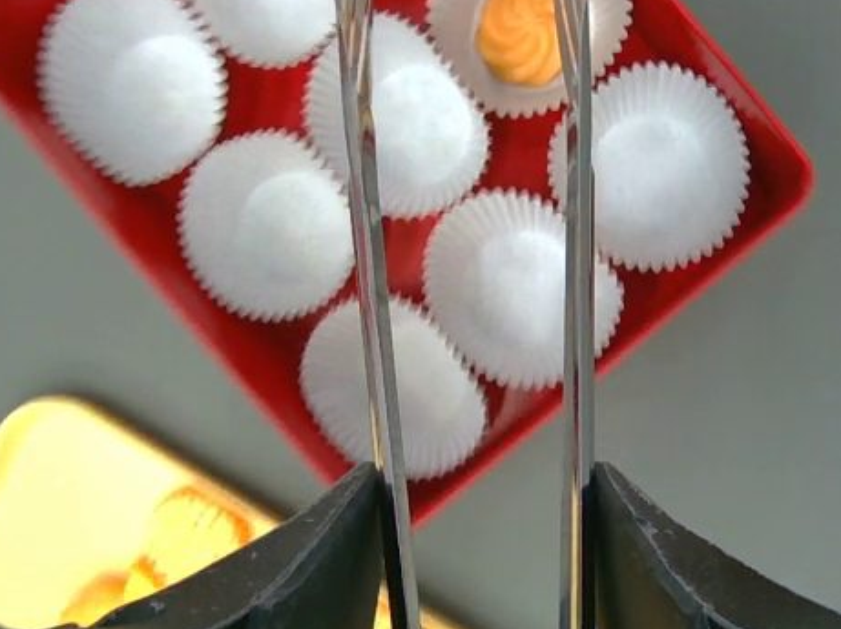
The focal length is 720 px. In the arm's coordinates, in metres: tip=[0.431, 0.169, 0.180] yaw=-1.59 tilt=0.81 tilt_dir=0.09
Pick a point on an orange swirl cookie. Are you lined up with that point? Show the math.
Orange swirl cookie: pixel (522, 28)
Going straight down, the gripper lands at: (526, 410)
Offset right in the image ≈ -0.003 m
Offset up in the image ≈ 0.143 m
Image right, in the arm's axes = (cos(yaw), sin(yaw)) = (cos(-1.59), sin(-1.59)) = (-0.019, -1.000)
Image up, in the arm's axes = (-sin(yaw), cos(yaw)) = (1.000, -0.019)
Move = offset right × image right + offset up × image up = -0.003 × (-0.019, -1.000) + 0.143 × (1.000, -0.019) = (0.143, 0.000) m
Target = tip + move = (0.431, 0.169) + (0.143, 0.000) = (0.574, 0.169) m
Distance to move = √(0.143² + 0.000²) = 0.143 m
Lined up (within 0.02 m)? 0.143 ≥ 0.02, so no
